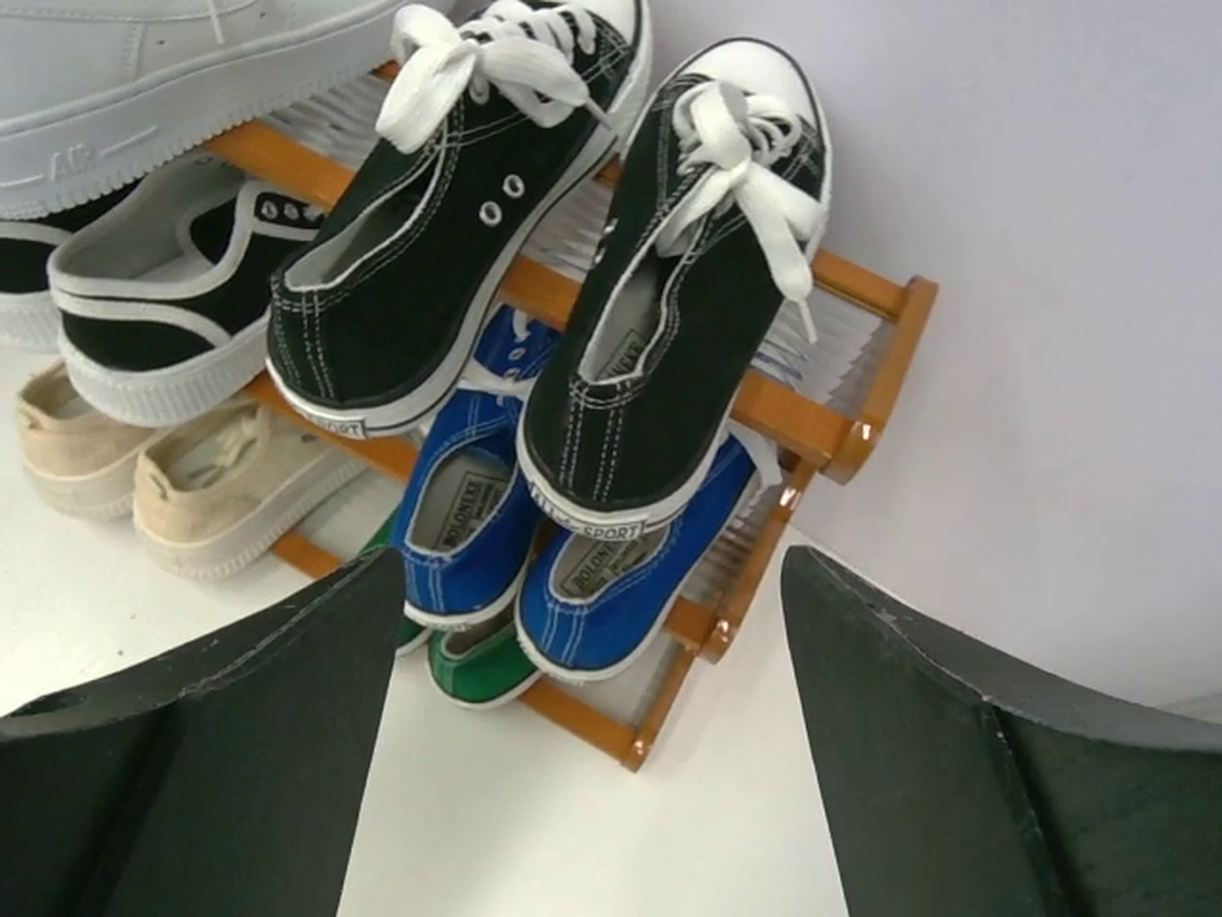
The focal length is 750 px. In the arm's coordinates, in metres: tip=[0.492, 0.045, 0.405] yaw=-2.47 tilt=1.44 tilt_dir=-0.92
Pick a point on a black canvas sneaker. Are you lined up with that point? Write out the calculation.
Black canvas sneaker: at (718, 209)
Going straight down, the gripper lands at: (496, 815)
Gap right in the image ≈ 0.042 m
Gap up in the image ≈ 0.135 m
Image right, in the arm's axes = (cos(yaw), sin(yaw)) = (cos(-2.47), sin(-2.47)) = (-0.783, -0.622)
Image up, in the arm's axes = (-sin(yaw), cos(yaw)) = (0.622, -0.783)
Move = gap right × image right + gap up × image up = 0.042 × (-0.783, -0.622) + 0.135 × (0.622, -0.783) = (0.051, -0.132) m
Target = tip + move = (0.492, 0.045) + (0.051, -0.132) = (0.543, -0.087) m
Distance to move = √(0.051² + (-0.132)²) = 0.142 m
Lined up (within 0.02 m)? 0.142 ≥ 0.02, so no
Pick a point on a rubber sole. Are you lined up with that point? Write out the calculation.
Rubber sole: at (111, 138)
Going straight down, the gripper lands at: (496, 815)
Gap right in the image ≈ -0.178 m
Gap up in the image ≈ 0.194 m
Image right, in the arm's axes = (cos(yaw), sin(yaw)) = (cos(-2.47), sin(-2.47)) = (-0.783, -0.622)
Image up, in the arm's axes = (-sin(yaw), cos(yaw)) = (0.622, -0.783)
Move = gap right × image right + gap up × image up = -0.178 × (-0.783, -0.622) + 0.194 × (0.622, -0.783) = (0.260, -0.041) m
Target = tip + move = (0.492, 0.045) + (0.260, -0.041) = (0.752, 0.004) m
Distance to move = √(0.260² + (-0.041)²) = 0.263 m
Lined up (within 0.02 m)? 0.263 ≥ 0.02, so no
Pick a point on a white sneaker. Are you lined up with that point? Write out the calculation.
White sneaker: at (111, 85)
Going straight down, the gripper lands at: (496, 815)
Gap right in the image ≈ -0.174 m
Gap up in the image ≈ 0.199 m
Image right, in the arm's axes = (cos(yaw), sin(yaw)) = (cos(-2.47), sin(-2.47)) = (-0.783, -0.622)
Image up, in the arm's axes = (-sin(yaw), cos(yaw)) = (0.622, -0.783)
Move = gap right × image right + gap up × image up = -0.174 × (-0.783, -0.622) + 0.199 × (0.622, -0.783) = (0.260, -0.048) m
Target = tip + move = (0.492, 0.045) + (0.260, -0.048) = (0.752, -0.003) m
Distance to move = √(0.260² + (-0.048)²) = 0.264 m
Lined up (within 0.02 m)? 0.264 ≥ 0.02, so no
